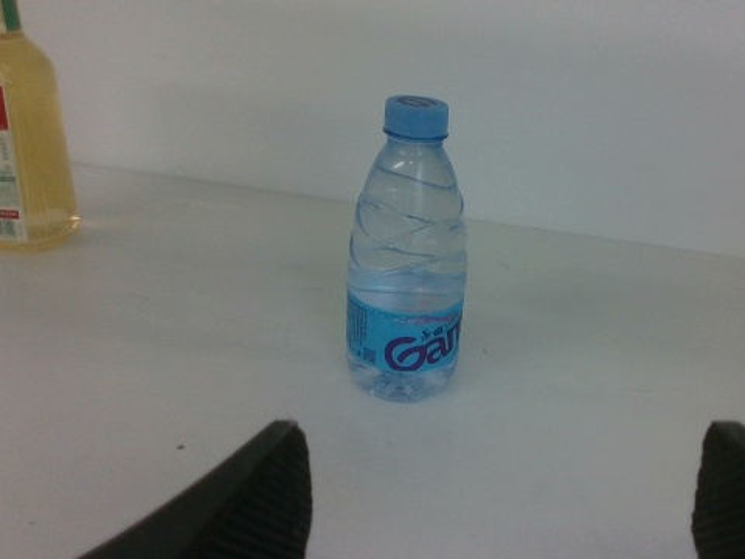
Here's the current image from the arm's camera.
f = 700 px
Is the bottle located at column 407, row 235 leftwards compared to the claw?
yes
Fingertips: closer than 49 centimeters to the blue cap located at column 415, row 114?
yes
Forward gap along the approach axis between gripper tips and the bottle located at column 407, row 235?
about 24.7 centimeters
